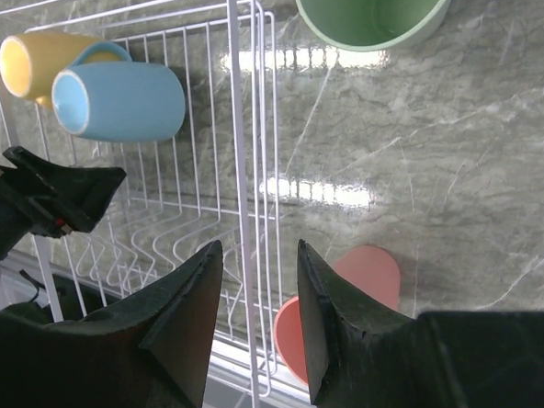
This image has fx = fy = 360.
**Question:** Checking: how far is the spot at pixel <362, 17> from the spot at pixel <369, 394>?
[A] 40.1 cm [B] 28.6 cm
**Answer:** [B]

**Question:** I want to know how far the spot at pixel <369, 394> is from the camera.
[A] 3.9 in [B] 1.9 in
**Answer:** [B]

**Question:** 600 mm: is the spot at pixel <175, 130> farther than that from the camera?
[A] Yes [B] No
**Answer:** [B]

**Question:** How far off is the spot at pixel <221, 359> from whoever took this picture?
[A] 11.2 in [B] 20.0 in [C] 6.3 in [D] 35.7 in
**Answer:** [B]

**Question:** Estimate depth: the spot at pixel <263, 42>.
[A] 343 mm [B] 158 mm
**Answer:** [A]

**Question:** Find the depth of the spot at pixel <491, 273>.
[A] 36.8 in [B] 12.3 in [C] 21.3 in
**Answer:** [B]

